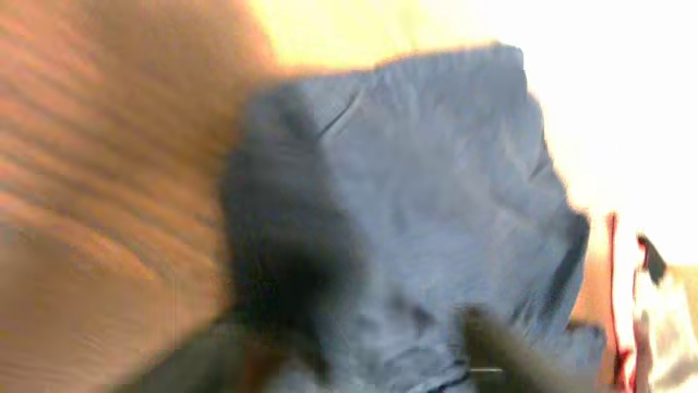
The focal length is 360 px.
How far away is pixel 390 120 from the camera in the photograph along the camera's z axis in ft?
0.879

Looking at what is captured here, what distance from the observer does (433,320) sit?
28.1 cm

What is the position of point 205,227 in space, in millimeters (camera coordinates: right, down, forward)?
(-73, 15, 178)

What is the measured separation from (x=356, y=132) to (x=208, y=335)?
18.8 cm

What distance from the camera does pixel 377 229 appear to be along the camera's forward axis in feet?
0.823

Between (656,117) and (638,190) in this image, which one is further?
(638,190)

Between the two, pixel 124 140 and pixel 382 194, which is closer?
pixel 124 140

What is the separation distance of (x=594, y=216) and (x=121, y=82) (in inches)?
25.90

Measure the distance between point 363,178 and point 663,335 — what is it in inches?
27.25

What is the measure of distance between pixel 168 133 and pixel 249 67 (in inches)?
2.41

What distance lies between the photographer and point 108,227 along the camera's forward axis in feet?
0.496

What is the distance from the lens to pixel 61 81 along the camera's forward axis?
14.5 centimetres

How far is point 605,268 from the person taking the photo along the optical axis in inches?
23.32

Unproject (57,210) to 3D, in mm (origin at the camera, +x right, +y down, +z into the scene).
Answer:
(-118, 5, 141)

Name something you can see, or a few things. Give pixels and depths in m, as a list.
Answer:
- brown wooden table (98, 164): 0.151 m
- pale garment (666, 326): 0.625 m

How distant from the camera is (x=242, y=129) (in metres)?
0.195

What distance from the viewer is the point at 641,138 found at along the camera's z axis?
1.560ft

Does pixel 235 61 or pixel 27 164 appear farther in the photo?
pixel 235 61
